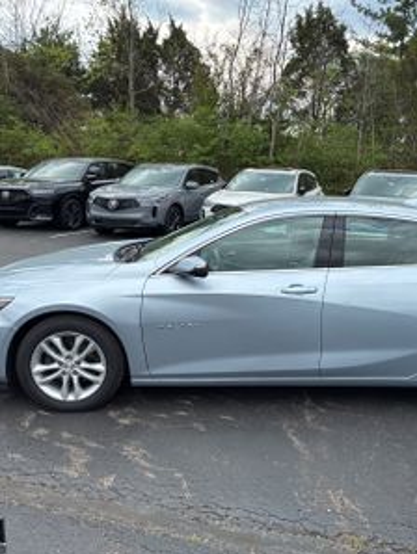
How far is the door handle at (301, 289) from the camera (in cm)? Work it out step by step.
Endpoints: (280, 289), (317, 289)
True span: about 23.8 cm
Span in pixels = 317 - 280 = 37 px
Focal length: about 560 px
Distance = focal length * true span / span in pixels = 560 * 23.8 / 37 = 360.2 cm
